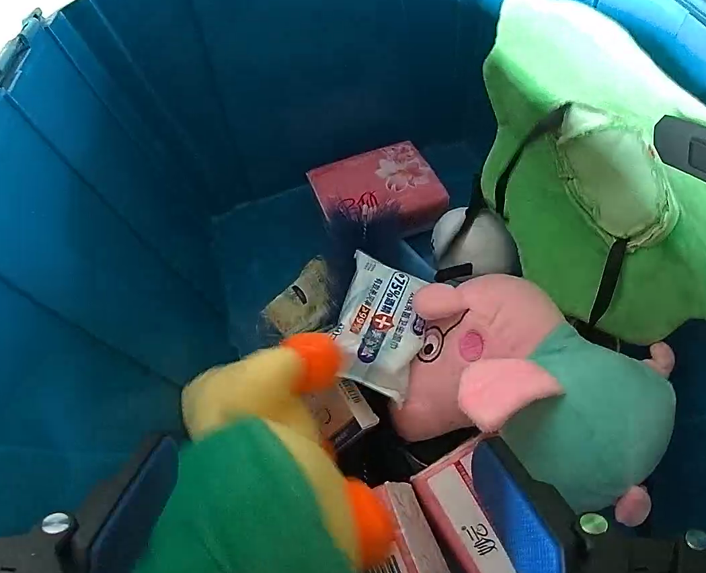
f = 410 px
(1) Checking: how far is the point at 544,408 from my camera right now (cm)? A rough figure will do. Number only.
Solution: 18
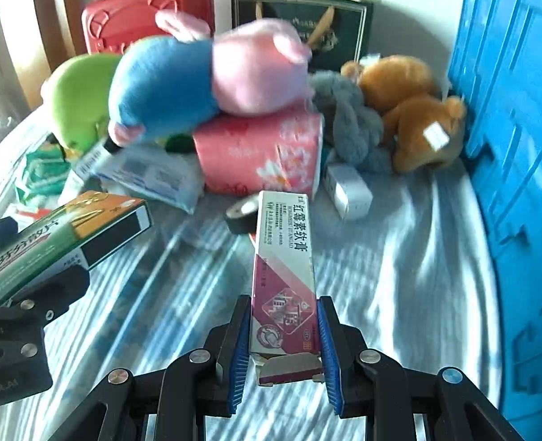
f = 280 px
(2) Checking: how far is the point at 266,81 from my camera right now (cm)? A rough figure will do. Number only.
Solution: 19
